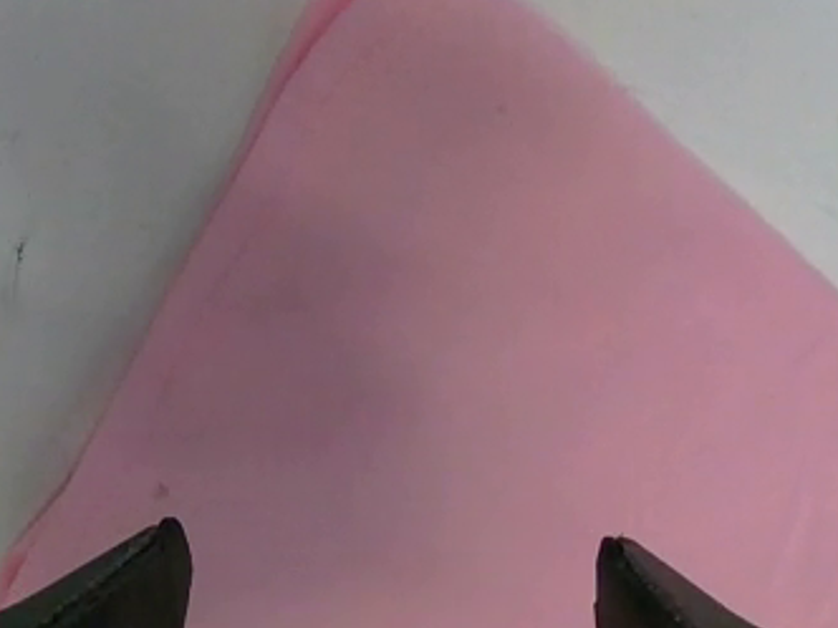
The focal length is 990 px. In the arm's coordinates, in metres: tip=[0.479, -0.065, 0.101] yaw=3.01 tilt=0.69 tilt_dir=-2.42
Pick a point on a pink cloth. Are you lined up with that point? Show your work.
Pink cloth: at (473, 331)
Spot straight below the gripper: (212, 382)
Offset right in the image ≈ 0.067 m
Offset up in the image ≈ 0.004 m
Image right, in the arm's axes = (cos(yaw), sin(yaw)) = (cos(3.01), sin(3.01)) = (-0.991, 0.131)
Image up, in the arm's axes = (-sin(yaw), cos(yaw)) = (-0.131, -0.991)
Move = offset right × image right + offset up × image up = 0.067 × (-0.991, 0.131) + 0.004 × (-0.131, -0.991) = (-0.067, 0.005) m
Target = tip + move = (0.479, -0.065) + (-0.067, 0.005) = (0.412, -0.060) m
Distance to move = √((-0.067)² + 0.005²) = 0.067 m
Lined up (within 0.02 m)? 0.067 ≥ 0.02, so no
